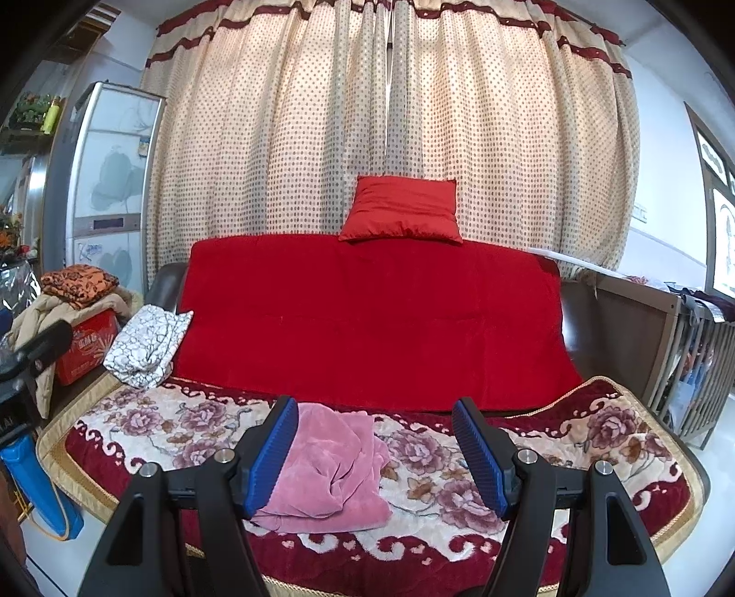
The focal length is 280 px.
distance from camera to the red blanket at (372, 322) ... 34.6 inches
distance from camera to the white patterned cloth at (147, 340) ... 30.2 inches
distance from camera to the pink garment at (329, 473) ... 16.0 inches
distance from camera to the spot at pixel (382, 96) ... 39.0 inches
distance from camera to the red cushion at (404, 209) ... 38.8 inches
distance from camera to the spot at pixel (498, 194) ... 40.6 inches
